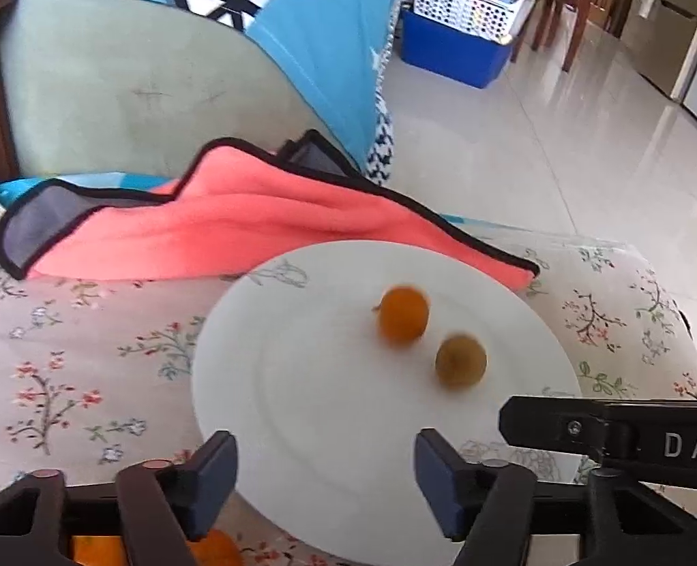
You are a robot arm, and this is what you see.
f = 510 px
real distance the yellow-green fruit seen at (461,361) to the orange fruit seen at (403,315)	40 millimetres
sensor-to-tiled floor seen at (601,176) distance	1346 millimetres
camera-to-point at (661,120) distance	2039 millimetres
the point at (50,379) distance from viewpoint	229 millimetres
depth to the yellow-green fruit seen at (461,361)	258 millimetres
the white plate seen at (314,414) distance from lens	238 millimetres
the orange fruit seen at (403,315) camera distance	274 millimetres
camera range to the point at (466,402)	257 millimetres
